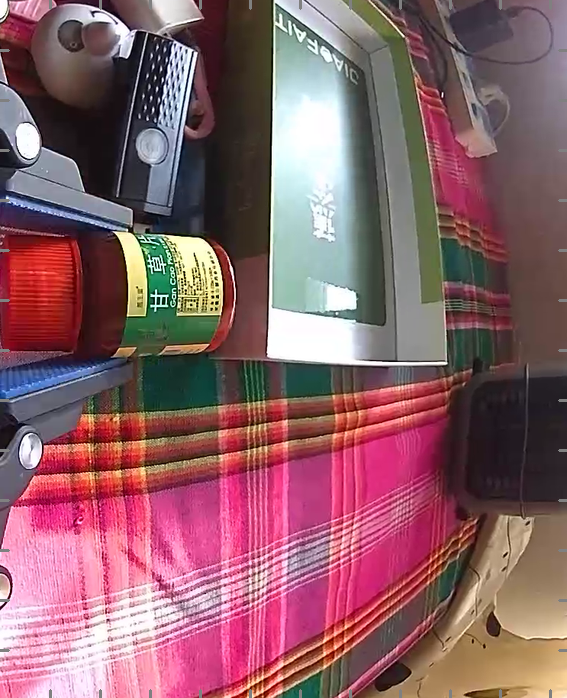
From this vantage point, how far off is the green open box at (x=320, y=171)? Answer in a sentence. From the viewpoint of this photo, the green open box at (x=320, y=171) is 9.7 inches away.
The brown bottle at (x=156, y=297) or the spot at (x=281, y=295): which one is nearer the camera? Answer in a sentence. In this photo, of the brown bottle at (x=156, y=297) and the spot at (x=281, y=295), the one closer to the camera is the brown bottle at (x=156, y=297).
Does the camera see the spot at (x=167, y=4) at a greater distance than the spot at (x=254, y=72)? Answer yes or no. No.
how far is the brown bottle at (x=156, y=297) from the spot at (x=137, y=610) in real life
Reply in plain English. Straight-line distance, the spot at (x=137, y=610) to the brown bottle at (x=156, y=297): 5.2 inches.
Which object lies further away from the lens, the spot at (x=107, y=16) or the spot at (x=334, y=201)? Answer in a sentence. Between the spot at (x=107, y=16) and the spot at (x=334, y=201), the one lying at greater depth is the spot at (x=334, y=201).
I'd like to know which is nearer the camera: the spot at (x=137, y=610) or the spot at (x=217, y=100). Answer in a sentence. Of the spot at (x=137, y=610) and the spot at (x=217, y=100), the lower depth value goes to the spot at (x=137, y=610).
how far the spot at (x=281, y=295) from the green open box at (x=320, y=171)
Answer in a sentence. As the crow flies, the spot at (x=281, y=295) to the green open box at (x=320, y=171) is 3.2 inches.
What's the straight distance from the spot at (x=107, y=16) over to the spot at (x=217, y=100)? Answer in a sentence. As the crow flies, the spot at (x=107, y=16) to the spot at (x=217, y=100) is 2.8 inches.
